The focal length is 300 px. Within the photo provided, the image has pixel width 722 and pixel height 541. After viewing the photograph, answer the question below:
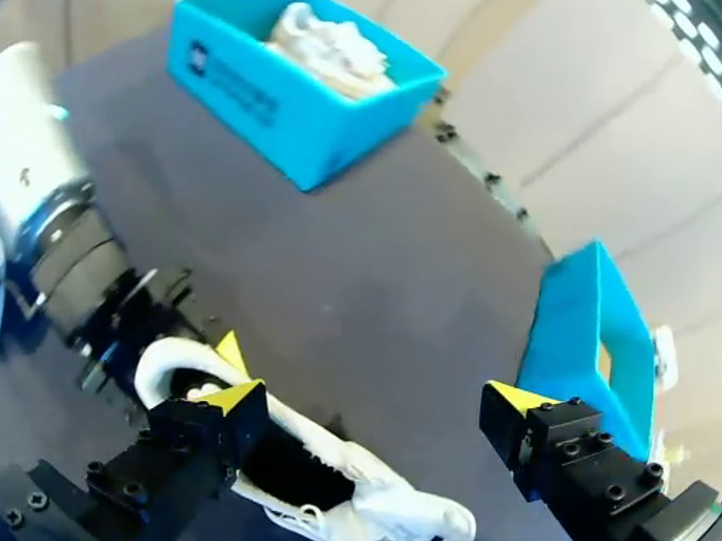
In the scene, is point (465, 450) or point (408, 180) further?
point (408, 180)

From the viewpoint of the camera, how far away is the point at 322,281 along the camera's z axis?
33.4 cm

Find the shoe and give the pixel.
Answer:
(343, 504)

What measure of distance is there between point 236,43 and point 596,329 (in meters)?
0.589

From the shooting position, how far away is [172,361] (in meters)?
0.147

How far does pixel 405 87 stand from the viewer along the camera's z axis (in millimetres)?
329

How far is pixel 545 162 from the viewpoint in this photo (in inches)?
66.49

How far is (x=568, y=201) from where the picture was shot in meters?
1.708

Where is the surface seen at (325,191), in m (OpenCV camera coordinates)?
(-0.048, -0.104, 0.387)

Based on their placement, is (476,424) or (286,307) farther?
(476,424)

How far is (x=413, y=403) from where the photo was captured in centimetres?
31.9

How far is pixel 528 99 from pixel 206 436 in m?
2.204

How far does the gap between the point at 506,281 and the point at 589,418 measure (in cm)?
45.4

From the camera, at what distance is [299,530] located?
189 millimetres

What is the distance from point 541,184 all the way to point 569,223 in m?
0.353

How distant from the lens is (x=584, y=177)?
1544 millimetres

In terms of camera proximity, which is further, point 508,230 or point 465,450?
point 508,230

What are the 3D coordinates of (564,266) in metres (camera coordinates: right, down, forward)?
(0.394, -0.010, 0.491)
